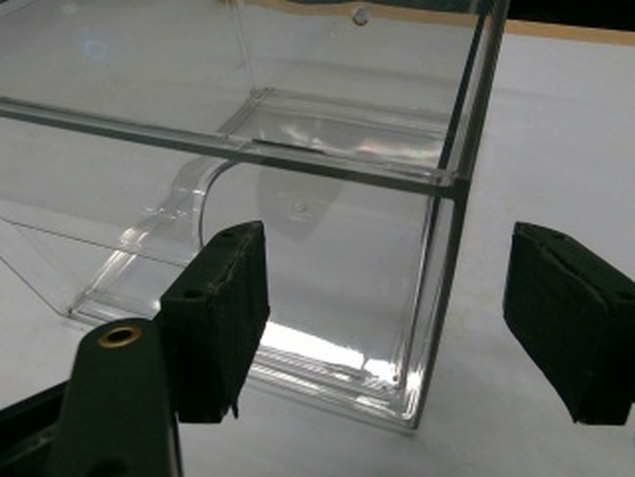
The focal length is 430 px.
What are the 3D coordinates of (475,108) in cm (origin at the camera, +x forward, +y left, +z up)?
(7.8, -2.9, 2.4)

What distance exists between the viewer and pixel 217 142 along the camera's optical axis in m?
0.079

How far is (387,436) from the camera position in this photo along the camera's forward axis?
0.479 feet

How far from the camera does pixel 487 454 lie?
138mm

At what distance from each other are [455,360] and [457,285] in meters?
0.035

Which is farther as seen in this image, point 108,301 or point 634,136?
point 634,136

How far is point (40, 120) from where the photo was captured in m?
0.092

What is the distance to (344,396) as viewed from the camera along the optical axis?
6.18 inches

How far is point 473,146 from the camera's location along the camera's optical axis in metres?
0.070

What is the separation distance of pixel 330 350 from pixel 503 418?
6.7 cm

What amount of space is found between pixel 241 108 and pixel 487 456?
0.240m

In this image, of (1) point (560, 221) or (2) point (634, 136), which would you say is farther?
(2) point (634, 136)

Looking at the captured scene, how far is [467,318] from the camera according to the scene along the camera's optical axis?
0.563ft

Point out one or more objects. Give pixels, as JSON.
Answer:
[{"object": "box", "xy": [231, 169]}]

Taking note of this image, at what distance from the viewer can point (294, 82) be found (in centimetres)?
29.0

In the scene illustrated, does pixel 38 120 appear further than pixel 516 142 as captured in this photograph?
No

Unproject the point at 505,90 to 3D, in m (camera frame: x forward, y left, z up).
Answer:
(0.281, -0.127, 0.100)

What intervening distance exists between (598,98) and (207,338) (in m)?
0.301
